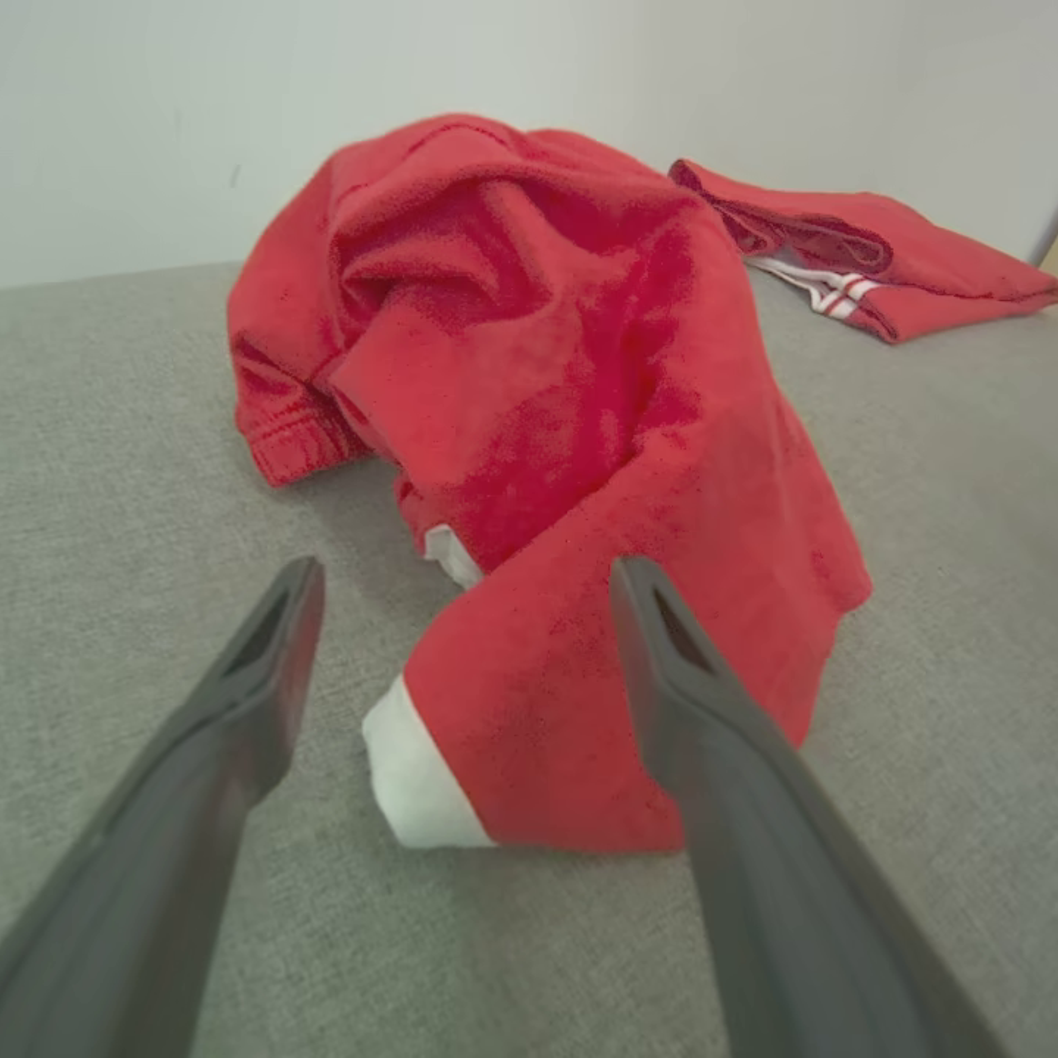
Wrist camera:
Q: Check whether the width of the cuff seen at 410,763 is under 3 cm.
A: Yes
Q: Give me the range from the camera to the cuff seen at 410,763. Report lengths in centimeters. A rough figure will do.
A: Estimated at 13 cm.
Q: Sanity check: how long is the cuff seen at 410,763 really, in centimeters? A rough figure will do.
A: Best guess, 3 cm.
